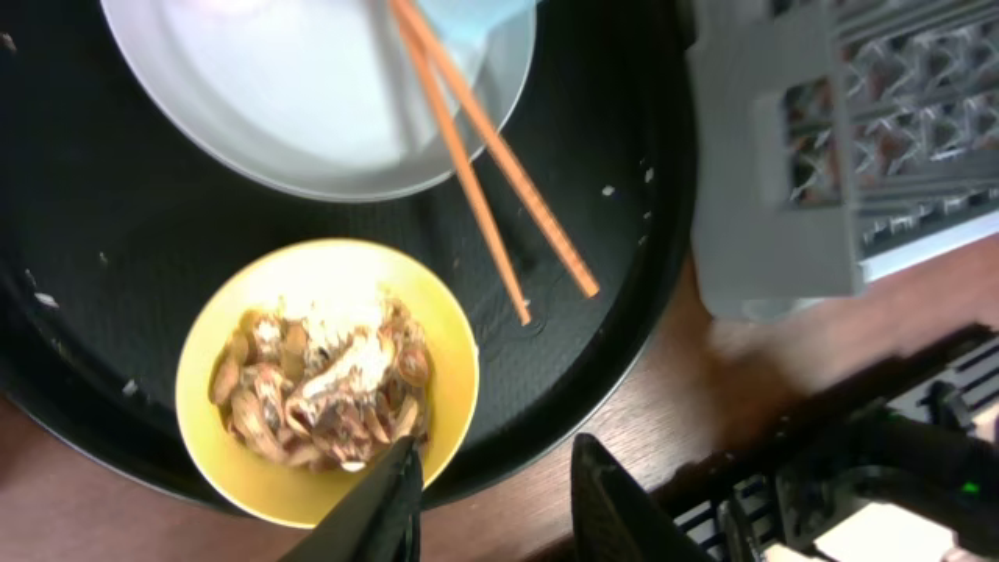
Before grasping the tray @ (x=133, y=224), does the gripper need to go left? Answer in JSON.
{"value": true}

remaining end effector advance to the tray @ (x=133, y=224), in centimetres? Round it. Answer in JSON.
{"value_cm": 14}

